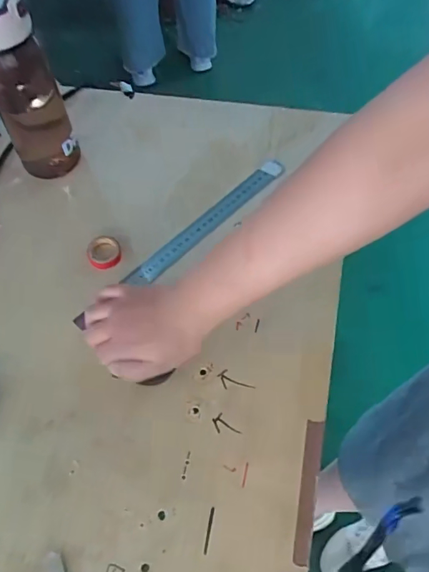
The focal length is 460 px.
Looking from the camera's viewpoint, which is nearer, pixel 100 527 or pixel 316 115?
pixel 100 527

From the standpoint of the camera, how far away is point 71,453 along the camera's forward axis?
0.40 metres

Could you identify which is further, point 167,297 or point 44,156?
point 44,156

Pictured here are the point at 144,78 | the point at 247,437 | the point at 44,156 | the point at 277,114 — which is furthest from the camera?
the point at 144,78

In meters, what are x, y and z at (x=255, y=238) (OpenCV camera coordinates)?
(0.032, -0.038, 0.376)

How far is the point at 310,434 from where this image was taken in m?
0.41

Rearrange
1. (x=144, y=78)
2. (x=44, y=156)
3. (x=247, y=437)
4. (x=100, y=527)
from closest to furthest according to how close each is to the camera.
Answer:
(x=100, y=527) < (x=247, y=437) < (x=44, y=156) < (x=144, y=78)

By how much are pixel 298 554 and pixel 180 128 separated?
1.700 ft

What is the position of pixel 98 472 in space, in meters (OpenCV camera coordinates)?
(-0.105, 0.168, 0.396)

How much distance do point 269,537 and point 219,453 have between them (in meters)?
0.08

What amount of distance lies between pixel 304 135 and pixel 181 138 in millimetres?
165

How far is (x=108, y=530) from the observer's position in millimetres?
370

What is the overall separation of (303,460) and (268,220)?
0.21 meters

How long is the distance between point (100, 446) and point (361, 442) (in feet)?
1.54

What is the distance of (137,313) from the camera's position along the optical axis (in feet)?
1.33

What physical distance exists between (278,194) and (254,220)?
2.8 centimetres

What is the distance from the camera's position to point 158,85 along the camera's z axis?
198.5cm

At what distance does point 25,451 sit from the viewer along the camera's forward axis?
0.40 m

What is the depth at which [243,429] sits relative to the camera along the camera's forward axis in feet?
1.36

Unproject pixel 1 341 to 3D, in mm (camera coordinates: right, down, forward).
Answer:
(-228, 59, 471)

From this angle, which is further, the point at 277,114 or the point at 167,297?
the point at 277,114

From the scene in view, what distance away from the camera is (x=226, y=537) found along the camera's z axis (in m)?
0.37

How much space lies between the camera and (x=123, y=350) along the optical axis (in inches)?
15.96
